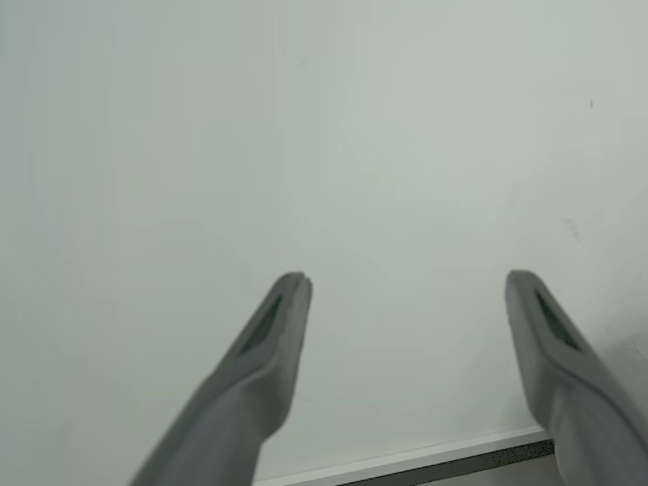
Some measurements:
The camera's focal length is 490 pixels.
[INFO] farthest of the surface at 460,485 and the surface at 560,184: The surface at 460,485
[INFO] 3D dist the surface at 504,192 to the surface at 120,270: 17.5 inches
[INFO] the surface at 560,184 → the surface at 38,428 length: 27.1 inches
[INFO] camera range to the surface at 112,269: 20.7 inches
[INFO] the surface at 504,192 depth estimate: 23.2 inches
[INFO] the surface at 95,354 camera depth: 21.9 inches
